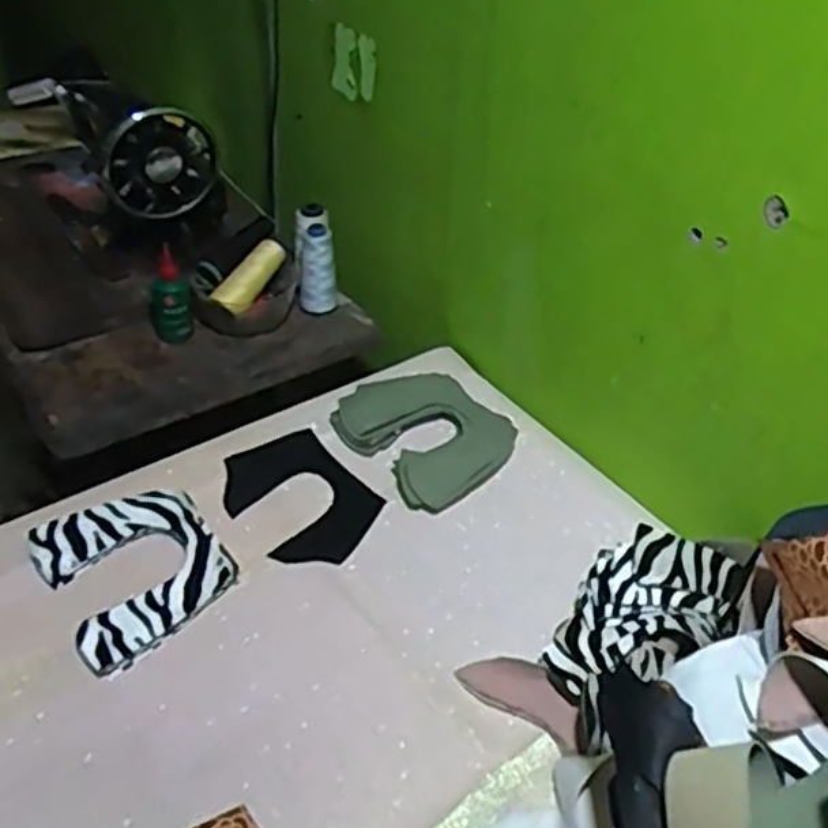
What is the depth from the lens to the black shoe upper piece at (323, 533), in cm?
79.4
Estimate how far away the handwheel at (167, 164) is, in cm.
100.3
